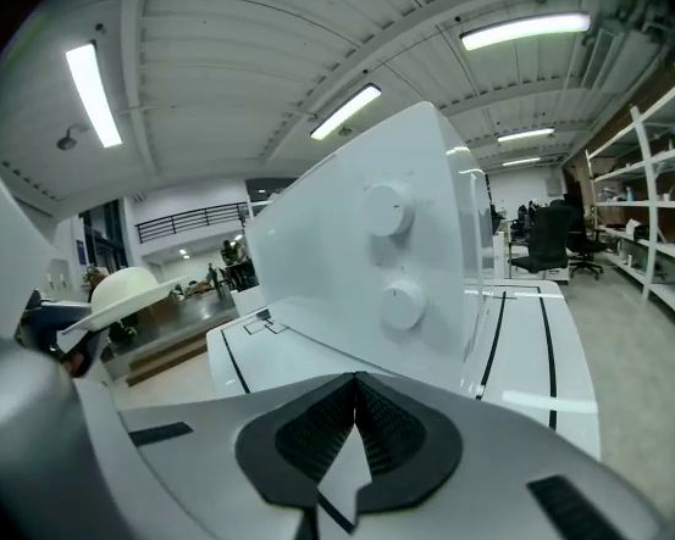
**Distance of the spot at (280, 251) from the lens?
(a) 3 in
(b) 2 in
(c) 12 in
(d) 6 in**
c

**Distance of the spot at (194, 341) from the lens?
(a) 88 in
(b) 20 in
(c) 42 in
(d) 185 in**
a

**Distance of the spot at (259, 328) from the lens?
(a) 8 in
(b) 17 in**
b

